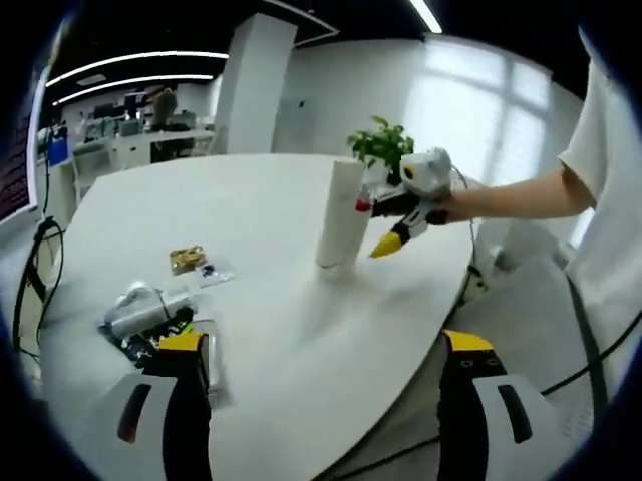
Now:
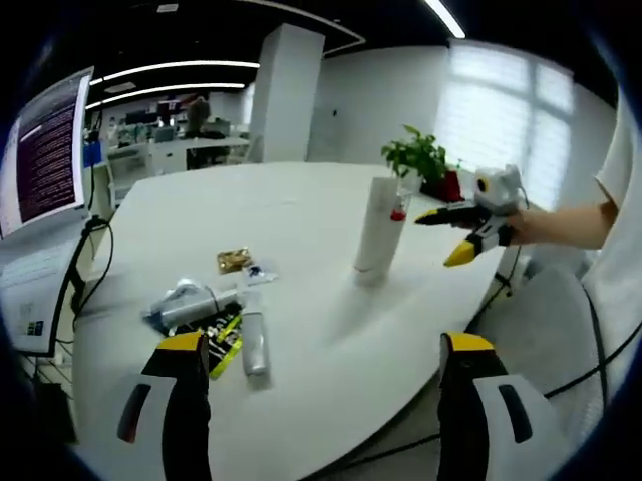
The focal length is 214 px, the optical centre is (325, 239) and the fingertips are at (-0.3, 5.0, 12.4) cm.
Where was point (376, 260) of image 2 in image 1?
[341, 254]
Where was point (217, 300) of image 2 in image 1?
[166, 306]
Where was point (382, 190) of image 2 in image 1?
[344, 176]
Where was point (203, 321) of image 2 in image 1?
[155, 330]
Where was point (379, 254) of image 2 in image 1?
[344, 247]
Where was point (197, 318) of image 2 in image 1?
[148, 326]
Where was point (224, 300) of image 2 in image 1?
[174, 305]
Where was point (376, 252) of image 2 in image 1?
[340, 245]
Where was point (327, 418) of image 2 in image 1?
[297, 435]
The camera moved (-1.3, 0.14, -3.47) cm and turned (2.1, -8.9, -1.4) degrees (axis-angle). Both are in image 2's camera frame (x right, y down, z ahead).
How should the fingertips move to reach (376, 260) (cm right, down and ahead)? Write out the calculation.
Same point in image 1: (341, 254)
Lens distortion: small
Corrected for the turn = (341, 254) rotated by (-2.1, 8.9, 1.4) degrees = (375, 263)
Parallax in y = 263 - 260 = 3 px, too small to triangulate
Depth ~ 35.4 cm
Right of the camera ~ 8.7 cm
Down from the camera ~ 3.5 cm
From the fingertips = (right, down, depth) - fingertips = (8.7, 3.5, 35.4) - (-0.3, 5.0, 12.4) = (9.0, -1.5, 23.0) cm
Is that point where the fingertips would close? no
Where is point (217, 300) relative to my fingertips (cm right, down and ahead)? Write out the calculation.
Same point in image 1: (166, 306)
Lens distortion: too large to triangulate
Depth ~ 25.3 cm
Right of the camera ~ -14.5 cm
Down from the camera ~ 8.2 cm
From the fingertips = (right, down, depth) - fingertips = (-14.5, 8.2, 25.3) - (-0.3, 5.0, 12.4) = (-14.2, 3.2, 12.9) cm
Is that point where the fingertips would close? no
